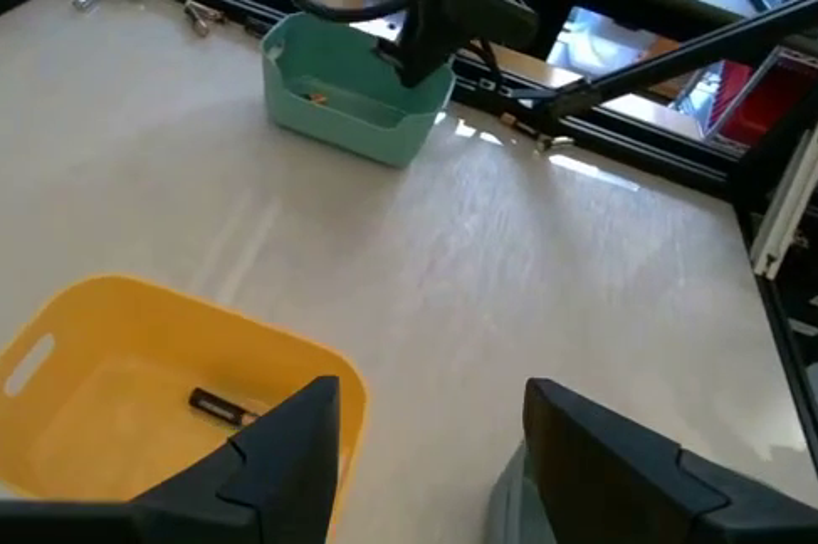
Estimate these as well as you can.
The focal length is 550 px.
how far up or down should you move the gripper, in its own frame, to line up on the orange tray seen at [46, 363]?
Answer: down by 5.5cm
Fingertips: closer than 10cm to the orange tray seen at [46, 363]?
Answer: nope
